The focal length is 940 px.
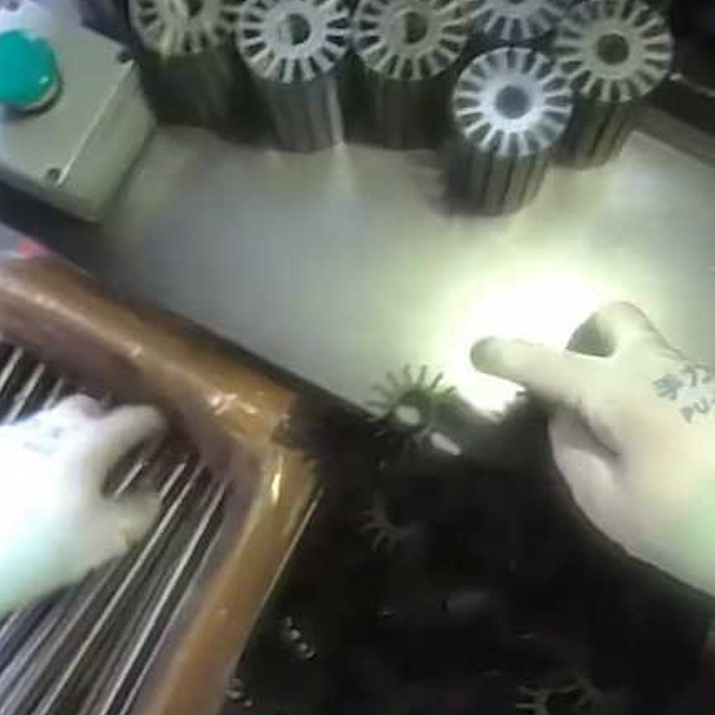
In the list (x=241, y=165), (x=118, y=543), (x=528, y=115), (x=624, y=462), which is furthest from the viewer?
(x=241, y=165)

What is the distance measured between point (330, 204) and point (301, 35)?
101mm

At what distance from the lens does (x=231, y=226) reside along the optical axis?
0.53 metres

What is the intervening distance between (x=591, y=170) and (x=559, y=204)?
0.03m

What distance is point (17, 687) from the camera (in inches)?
21.74

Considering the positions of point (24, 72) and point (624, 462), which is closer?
point (624, 462)

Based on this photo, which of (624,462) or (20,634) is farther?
(20,634)

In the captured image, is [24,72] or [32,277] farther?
[32,277]

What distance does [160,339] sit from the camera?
1.650 feet

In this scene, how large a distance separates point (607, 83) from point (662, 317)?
135mm

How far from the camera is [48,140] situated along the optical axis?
47.1 cm

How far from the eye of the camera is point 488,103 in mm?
436

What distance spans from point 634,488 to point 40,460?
27.8 centimetres

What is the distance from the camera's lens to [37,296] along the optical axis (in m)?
0.49

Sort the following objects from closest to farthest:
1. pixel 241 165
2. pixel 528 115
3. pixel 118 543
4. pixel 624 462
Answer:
pixel 624 462 → pixel 528 115 → pixel 118 543 → pixel 241 165

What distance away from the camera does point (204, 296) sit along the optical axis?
0.53 m

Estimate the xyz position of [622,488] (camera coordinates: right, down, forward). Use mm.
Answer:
(104, 51, 364)

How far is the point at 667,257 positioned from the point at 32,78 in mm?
335

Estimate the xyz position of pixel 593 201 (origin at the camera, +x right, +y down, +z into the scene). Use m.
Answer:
(0.129, -0.085, 0.510)

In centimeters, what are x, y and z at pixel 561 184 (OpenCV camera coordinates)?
(11.2, -9.4, 51.1)

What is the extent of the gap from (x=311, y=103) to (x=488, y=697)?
305 mm

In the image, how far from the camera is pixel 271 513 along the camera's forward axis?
1.554 ft

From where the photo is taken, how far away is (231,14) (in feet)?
1.49
